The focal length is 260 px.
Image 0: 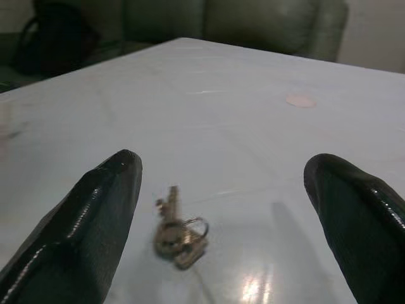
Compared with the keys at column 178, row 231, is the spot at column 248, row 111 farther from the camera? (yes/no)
yes
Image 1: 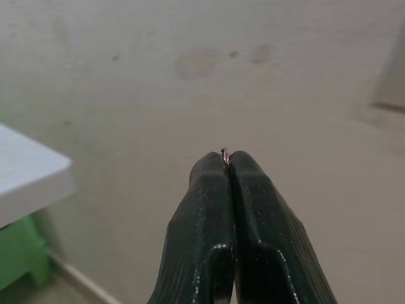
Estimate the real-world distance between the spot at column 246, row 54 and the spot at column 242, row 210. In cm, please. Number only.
33.3
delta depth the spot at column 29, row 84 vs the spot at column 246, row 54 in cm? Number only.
47.9
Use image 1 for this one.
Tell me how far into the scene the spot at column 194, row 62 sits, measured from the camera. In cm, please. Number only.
40.7
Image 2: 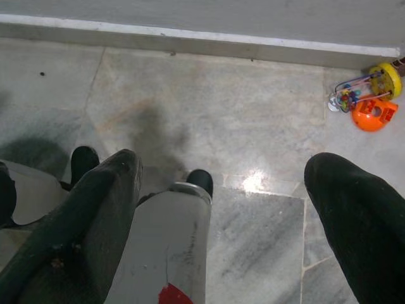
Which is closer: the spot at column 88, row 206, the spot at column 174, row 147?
spot at column 88, row 206
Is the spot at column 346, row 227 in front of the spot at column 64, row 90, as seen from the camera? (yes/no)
yes
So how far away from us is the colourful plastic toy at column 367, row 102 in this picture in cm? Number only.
61.1
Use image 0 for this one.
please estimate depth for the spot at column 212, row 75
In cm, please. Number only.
49.0
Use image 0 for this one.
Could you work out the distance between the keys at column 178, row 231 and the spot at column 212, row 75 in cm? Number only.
38.1
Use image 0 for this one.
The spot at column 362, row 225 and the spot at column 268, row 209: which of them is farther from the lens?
spot at column 268, row 209
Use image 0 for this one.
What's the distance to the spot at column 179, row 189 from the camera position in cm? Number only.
20.5
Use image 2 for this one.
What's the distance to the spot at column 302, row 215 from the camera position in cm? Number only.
62.7
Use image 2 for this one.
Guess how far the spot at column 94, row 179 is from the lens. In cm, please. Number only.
7.2
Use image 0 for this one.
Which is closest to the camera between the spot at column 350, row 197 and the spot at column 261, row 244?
spot at column 350, row 197
